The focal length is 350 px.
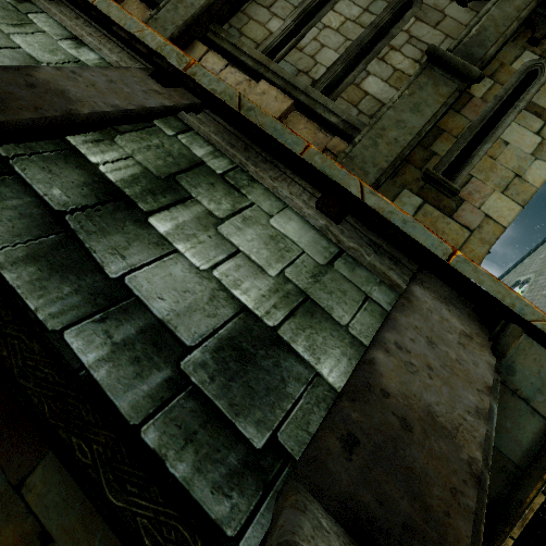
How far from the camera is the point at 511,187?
4281 mm

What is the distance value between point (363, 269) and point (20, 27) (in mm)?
3527

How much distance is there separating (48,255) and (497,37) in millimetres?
5664

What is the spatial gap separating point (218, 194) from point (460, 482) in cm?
202

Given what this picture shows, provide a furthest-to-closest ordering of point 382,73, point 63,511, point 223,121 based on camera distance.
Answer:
point 382,73 > point 223,121 > point 63,511

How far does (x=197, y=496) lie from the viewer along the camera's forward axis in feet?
4.09

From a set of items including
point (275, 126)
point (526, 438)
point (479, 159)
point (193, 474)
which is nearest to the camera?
point (193, 474)

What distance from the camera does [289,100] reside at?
4408 millimetres

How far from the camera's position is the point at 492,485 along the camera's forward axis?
6.93 ft

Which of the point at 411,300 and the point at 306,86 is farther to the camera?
the point at 306,86

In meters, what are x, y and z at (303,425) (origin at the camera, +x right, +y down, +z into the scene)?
(0.13, 0.66, 1.58)

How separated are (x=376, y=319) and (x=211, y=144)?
1778 millimetres

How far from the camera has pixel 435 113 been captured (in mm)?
3964

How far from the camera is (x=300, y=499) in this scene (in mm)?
1168

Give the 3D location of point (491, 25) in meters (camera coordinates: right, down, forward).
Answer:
(2.87, -3.27, 4.37)

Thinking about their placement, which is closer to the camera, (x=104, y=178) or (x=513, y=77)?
(x=104, y=178)

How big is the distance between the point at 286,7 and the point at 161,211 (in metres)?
4.84

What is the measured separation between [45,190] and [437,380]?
232 cm

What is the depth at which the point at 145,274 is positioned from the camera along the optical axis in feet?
5.79

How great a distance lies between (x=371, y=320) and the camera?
2134mm

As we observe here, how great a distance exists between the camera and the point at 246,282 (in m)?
1.99

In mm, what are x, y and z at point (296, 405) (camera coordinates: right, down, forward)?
(104, 594, 1637)

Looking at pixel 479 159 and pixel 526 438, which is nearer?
pixel 526 438
